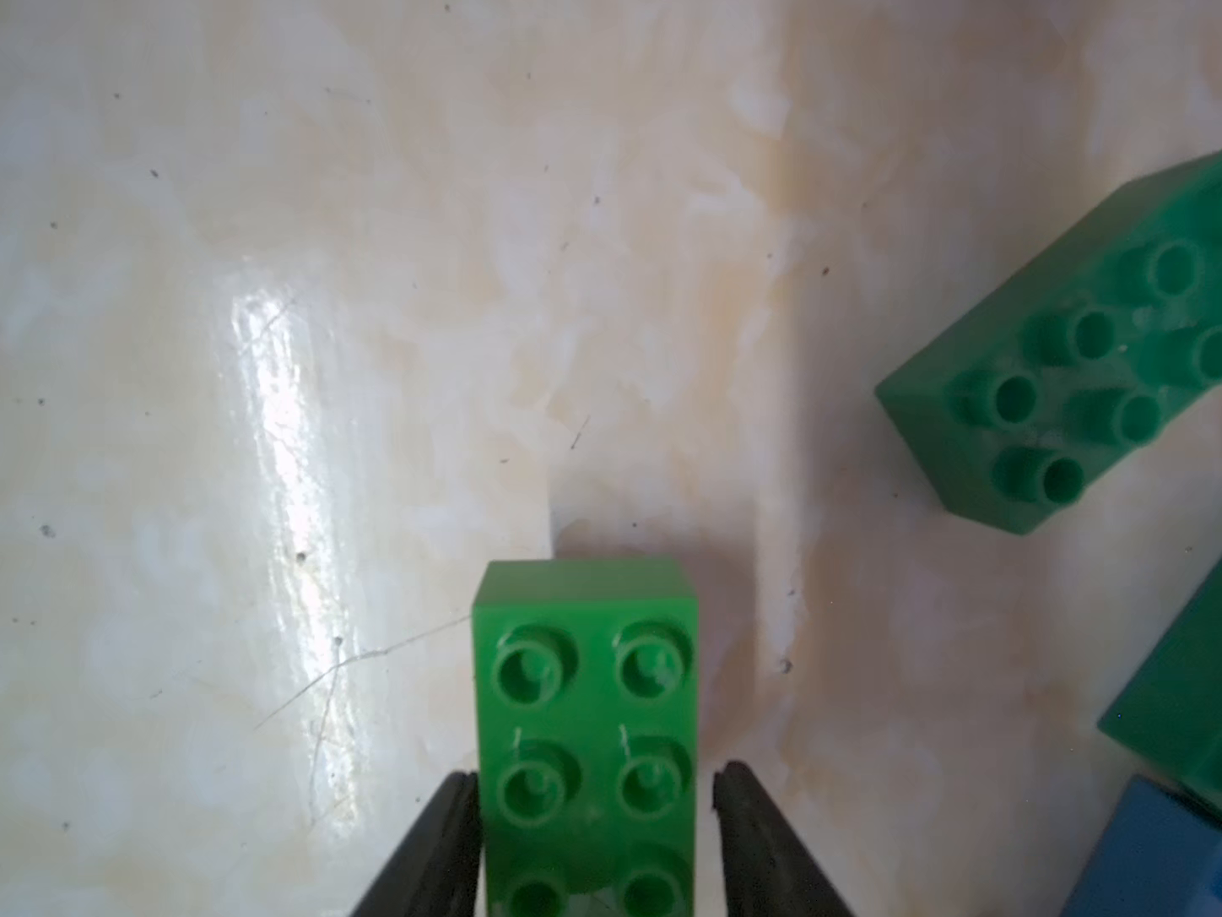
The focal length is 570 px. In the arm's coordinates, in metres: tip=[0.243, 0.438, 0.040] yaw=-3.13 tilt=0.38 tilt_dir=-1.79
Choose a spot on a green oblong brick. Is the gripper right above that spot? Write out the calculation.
Green oblong brick: at (584, 692)
Spot straight below the gripper: (603, 808)
Gap right in the image ≈ -0.005 m
Gap up in the image ≈ 0.025 m
Image right, in the arm's axes = (cos(yaw), sin(yaw)) = (cos(-3.13), sin(-3.13)) = (-1.000, -0.012)
Image up, in the arm's axes = (-sin(yaw), cos(yaw)) = (0.012, -1.000)
Move = gap right × image right + gap up × image up = -0.005 × (-1.000, -0.012) + 0.025 × (0.012, -1.000) = (0.005, -0.025) m
New position = tip + move = (0.243, 0.438) + (0.005, -0.025) = (0.248, 0.413) m
Distance to move = √(0.005² + (-0.025)²) = 0.025 m
Lined up (within 0.02 m)? 0.025 ≥ 0.02, so no
